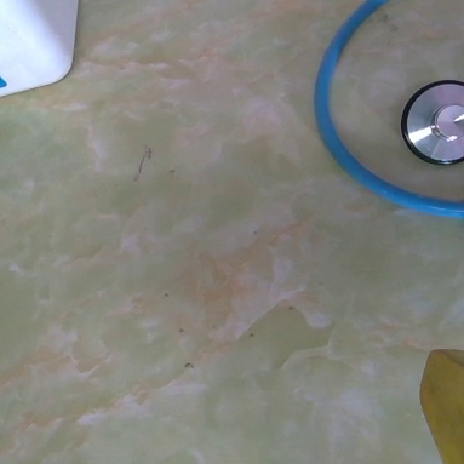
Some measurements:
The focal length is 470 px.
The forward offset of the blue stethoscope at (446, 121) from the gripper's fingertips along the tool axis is 17.4 centimeters.
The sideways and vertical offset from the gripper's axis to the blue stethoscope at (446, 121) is 14.2 centimeters right and 0.3 centimeters up.
